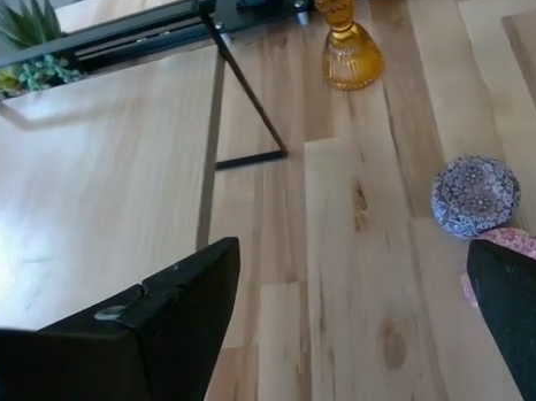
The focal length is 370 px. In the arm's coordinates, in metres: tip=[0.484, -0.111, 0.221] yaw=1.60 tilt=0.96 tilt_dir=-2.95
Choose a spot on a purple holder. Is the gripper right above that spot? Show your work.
Purple holder: at (476, 194)
Going straight down, the gripper lands at: (398, 372)
Error right in the picture ≈ 0.072 m
Error up in the picture ≈ 0.110 m
Picture right, in the arm's axes = (cos(yaw), sin(yaw)) = (cos(1.60), sin(1.60)) = (-0.029, 1.000)
Picture up, in the arm's axes = (-sin(yaw), cos(yaw)) = (-1.000, -0.029)
Move = error right × picture right + error up × picture up = 0.072 × (-0.029, 1.000) + 0.110 × (-1.000, -0.029) = (-0.112, 0.069) m
Goal = tip + move = (0.484, -0.111) + (-0.112, 0.069) = (0.372, -0.042) m
Length of the move = √((-0.112)² + 0.069²) = 0.132 m
Lined up (within 0.02 m)? 0.132 ≥ 0.02, so no
